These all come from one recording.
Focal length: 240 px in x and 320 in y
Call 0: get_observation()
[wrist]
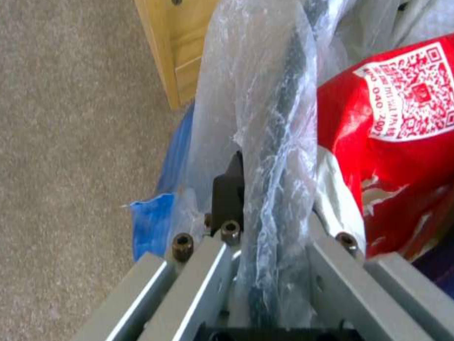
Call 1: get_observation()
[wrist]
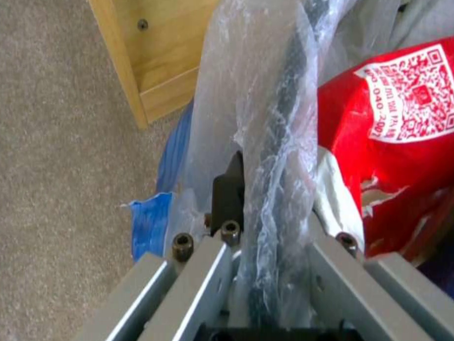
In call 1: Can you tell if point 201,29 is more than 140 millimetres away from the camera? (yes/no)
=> yes
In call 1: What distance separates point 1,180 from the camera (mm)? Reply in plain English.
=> Relative to the camera, point 1,180 sits at a depth of 338 millimetres.
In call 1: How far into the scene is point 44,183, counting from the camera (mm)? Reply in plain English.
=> Point 44,183 has a depth from the camera of 348 millimetres.
